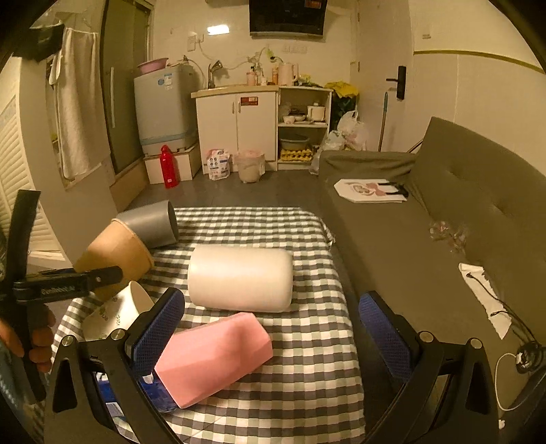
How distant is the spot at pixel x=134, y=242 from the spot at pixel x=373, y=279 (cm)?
Roughly 54.6 centimeters.
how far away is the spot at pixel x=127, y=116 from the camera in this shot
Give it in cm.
Roughly 125.9 centimeters from the viewpoint.
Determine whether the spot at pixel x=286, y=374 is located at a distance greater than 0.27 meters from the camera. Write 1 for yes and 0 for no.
0
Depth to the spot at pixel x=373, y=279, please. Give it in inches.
It's roughly 20.2 inches from the lens.
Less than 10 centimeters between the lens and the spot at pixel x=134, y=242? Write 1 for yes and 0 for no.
0
